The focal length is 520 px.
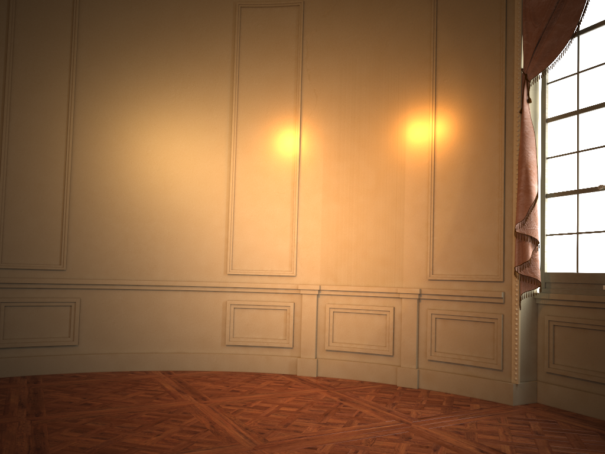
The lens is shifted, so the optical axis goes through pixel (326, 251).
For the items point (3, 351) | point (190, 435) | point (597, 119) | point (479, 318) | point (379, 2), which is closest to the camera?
point (190, 435)

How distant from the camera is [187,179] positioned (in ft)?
17.5

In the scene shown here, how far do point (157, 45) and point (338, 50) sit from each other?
1.84 metres

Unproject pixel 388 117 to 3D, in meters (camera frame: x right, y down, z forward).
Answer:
(0.59, -1.28, 5.00)

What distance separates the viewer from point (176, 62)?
536 centimetres

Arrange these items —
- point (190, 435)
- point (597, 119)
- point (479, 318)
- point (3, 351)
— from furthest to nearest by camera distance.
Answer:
point (3, 351)
point (479, 318)
point (597, 119)
point (190, 435)

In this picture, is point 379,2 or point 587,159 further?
point 379,2

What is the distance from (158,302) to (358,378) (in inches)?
83.4

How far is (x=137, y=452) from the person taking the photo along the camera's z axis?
2.83 metres

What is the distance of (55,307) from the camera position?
493cm

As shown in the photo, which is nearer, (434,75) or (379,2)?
(434,75)

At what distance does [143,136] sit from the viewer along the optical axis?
17.3 feet

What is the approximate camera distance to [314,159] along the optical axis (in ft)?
17.2

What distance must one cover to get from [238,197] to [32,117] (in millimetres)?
2023

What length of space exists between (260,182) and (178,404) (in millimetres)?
2379

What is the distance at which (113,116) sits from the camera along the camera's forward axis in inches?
204

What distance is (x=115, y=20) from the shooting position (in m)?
5.22

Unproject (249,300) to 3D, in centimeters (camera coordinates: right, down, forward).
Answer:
(-78, 50, 529)

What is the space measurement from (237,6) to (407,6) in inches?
69.4

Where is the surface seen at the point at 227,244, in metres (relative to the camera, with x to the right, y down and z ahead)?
(-1.01, -0.07, 5.33)

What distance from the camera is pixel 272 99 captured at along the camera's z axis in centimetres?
537

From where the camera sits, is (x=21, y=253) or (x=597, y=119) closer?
(x=597, y=119)

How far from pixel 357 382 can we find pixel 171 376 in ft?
5.70
